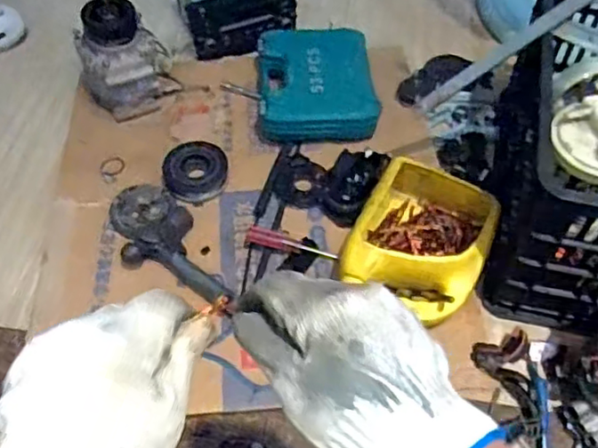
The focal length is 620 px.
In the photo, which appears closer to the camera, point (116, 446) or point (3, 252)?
point (116, 446)

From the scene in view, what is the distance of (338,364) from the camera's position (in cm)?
28.8

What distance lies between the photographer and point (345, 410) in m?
0.283

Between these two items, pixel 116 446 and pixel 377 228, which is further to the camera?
pixel 377 228

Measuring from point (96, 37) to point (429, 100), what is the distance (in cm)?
56.4

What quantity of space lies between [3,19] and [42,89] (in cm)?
21.6

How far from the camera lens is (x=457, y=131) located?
1107 mm

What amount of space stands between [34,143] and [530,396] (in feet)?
2.981

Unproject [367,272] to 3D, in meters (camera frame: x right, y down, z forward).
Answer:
(0.090, 0.064, 0.813)

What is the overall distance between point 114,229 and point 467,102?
26.21 inches

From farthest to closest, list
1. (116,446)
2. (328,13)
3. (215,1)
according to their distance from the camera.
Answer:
(328,13) → (215,1) → (116,446)

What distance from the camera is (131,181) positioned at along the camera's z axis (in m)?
1.045

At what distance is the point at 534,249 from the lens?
0.759m

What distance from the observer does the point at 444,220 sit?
36.90 inches

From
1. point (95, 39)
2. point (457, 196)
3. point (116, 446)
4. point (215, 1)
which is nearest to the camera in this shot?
point (116, 446)

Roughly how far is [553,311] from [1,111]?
3.324ft

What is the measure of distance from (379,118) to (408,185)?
0.743ft

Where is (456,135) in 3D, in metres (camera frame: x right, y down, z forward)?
(0.280, -0.157, 1.102)

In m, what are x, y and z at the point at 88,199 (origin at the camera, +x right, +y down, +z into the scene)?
(-0.343, -0.040, 1.013)

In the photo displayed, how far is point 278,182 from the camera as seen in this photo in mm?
1017

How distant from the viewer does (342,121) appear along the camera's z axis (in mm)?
1059

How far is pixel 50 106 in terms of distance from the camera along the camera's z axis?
3.789 feet

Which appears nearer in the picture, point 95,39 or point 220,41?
point 95,39
